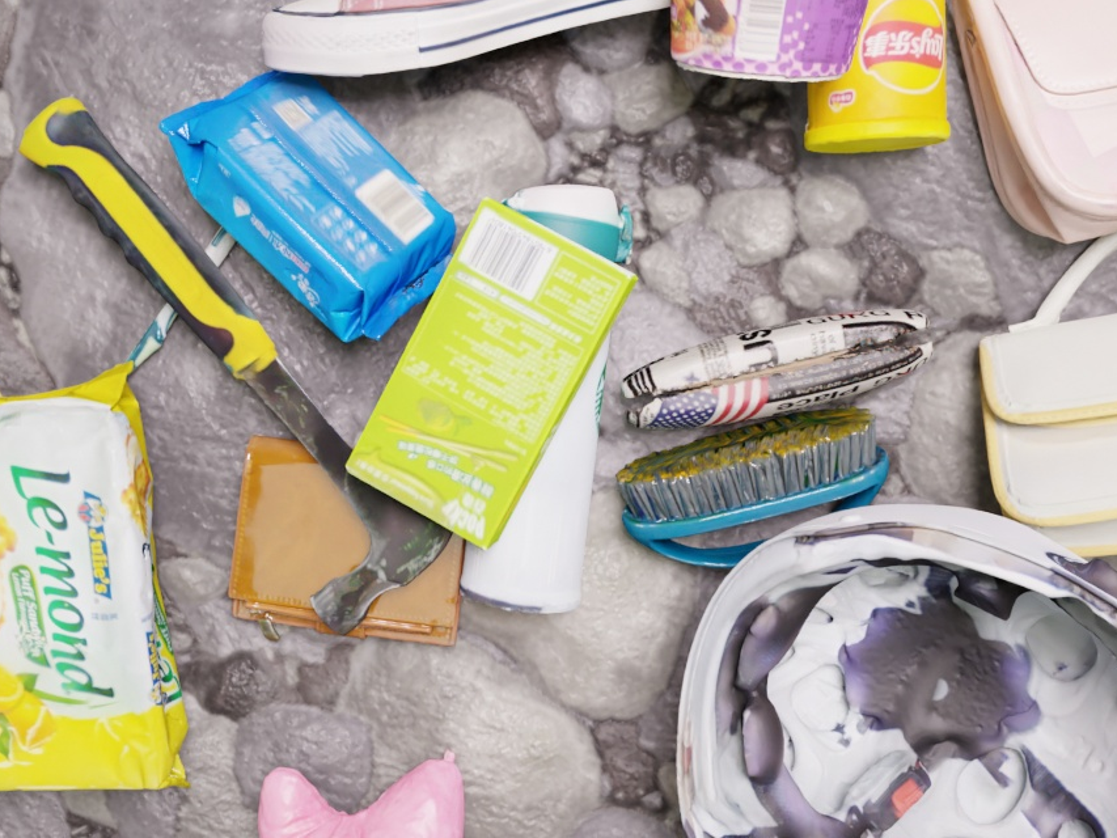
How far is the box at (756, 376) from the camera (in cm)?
63.4
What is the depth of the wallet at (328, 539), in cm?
67.6
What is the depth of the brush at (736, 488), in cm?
64.4
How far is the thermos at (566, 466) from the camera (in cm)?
64.5
